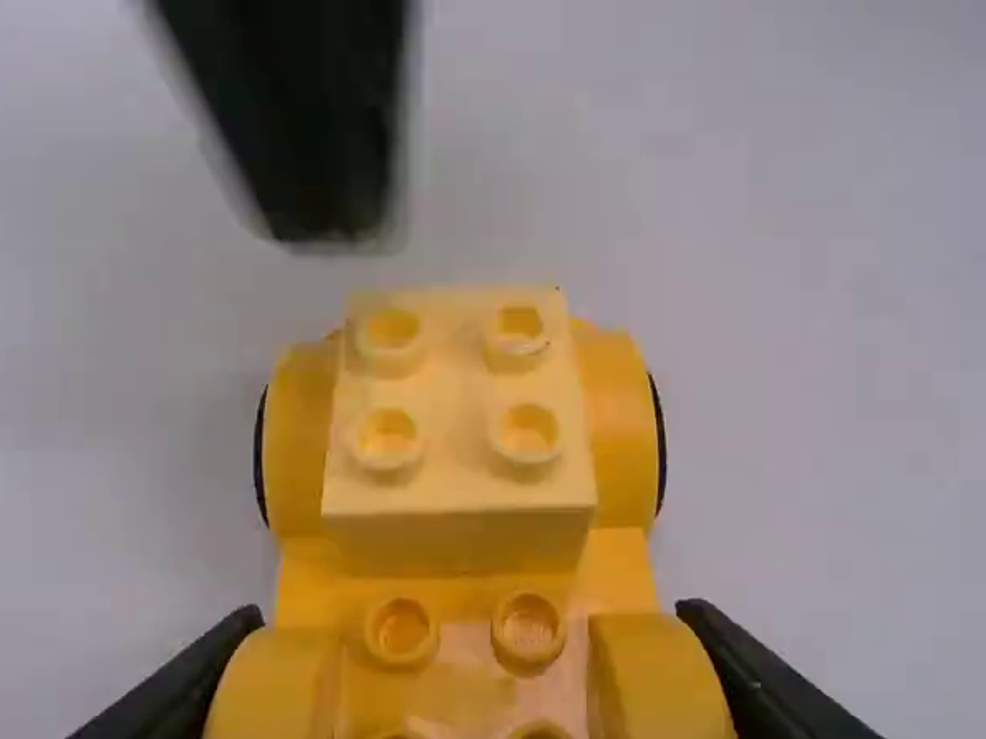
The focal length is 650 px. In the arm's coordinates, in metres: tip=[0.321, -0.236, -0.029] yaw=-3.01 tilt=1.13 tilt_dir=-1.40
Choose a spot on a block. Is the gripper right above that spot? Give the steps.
Block: pixel (456, 381)
Where the gripper would land: (473, 638)
Error right in the image ≈ 0.001 m
Error up in the image ≈ 0.022 m
Image right, in the arm's axes = (cos(yaw), sin(yaw)) = (cos(-3.01), sin(-3.01)) = (-0.991, -0.131)
Image up, in the arm's axes = (-sin(yaw), cos(yaw)) = (0.131, -0.991)
Move = error right · image right + error up · image up = 0.001 · (-0.991, -0.131) + 0.022 · (0.131, -0.991) = (0.002, -0.022) m
Goal = tip + move = (0.321, -0.236) + (0.002, -0.022) = (0.323, -0.258) m
Length of the move = √(0.002² + (-0.022)²) = 0.022 m
Lined up (within 0.02 m)? 0.022 ≥ 0.02, so no
